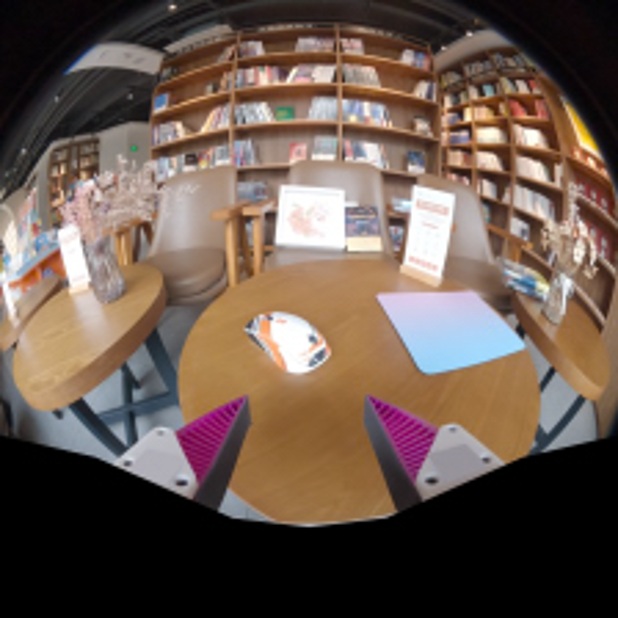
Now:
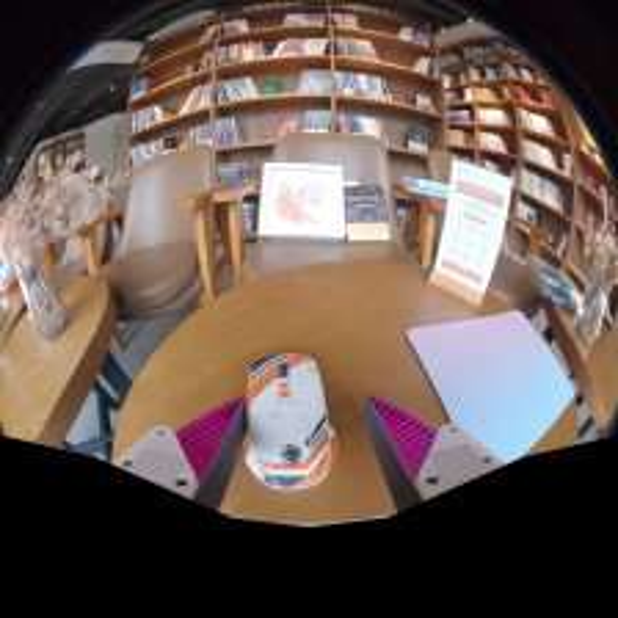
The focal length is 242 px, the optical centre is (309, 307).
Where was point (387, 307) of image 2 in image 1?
[366, 284]
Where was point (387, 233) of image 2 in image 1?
[379, 245]
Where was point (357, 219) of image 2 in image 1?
[355, 233]
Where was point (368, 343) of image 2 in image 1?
[350, 299]
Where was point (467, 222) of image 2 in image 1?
[424, 228]
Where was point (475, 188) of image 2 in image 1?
[429, 204]
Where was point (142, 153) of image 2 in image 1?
[164, 166]
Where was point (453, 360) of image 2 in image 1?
[406, 310]
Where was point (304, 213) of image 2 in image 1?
[312, 228]
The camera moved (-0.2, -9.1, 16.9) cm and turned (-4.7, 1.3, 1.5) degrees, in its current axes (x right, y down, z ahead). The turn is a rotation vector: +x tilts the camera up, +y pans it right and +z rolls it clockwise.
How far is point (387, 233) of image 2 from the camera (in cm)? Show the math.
Same point in image 1: (379, 245)
Lens distortion: too large to triangulate
Depth ≈ 75.9 cm
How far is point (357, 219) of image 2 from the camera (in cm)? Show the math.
Same point in image 1: (355, 233)
Lens distortion: too large to triangulate
Depth ≈ 76.5 cm
